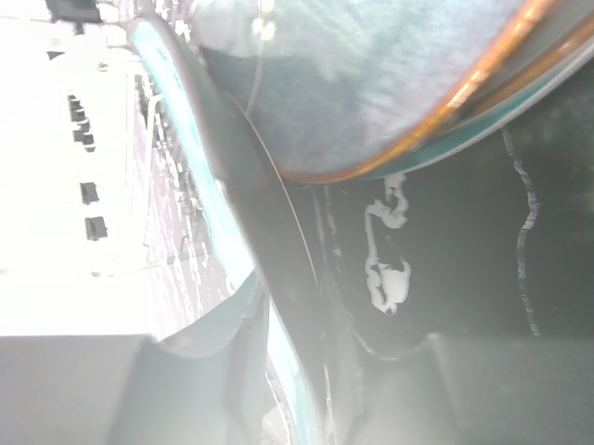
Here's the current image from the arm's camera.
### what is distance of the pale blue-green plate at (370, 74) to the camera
9.7 centimetres

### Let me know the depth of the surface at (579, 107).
8.4 centimetres

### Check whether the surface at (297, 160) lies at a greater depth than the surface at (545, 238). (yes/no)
yes

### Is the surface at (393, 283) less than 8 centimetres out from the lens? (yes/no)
no

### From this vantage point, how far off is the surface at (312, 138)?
11.7 centimetres

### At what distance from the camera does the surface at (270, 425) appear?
27.6 centimetres

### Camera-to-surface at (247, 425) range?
7.5 centimetres

